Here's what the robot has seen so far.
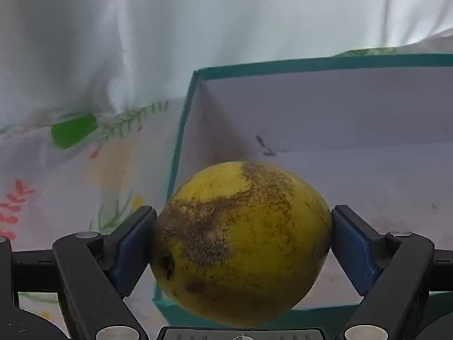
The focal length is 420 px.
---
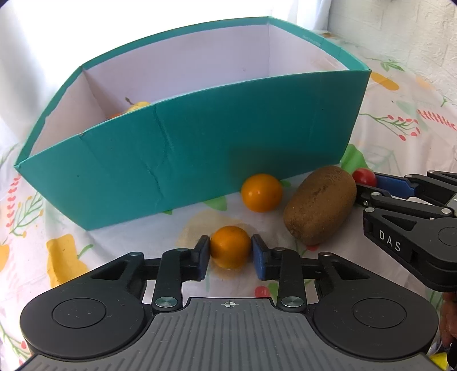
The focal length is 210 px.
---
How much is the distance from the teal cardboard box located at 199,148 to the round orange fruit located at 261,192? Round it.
6 cm.
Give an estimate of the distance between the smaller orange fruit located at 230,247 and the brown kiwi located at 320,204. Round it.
7 cm.
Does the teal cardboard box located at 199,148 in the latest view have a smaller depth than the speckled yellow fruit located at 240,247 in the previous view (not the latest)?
No.
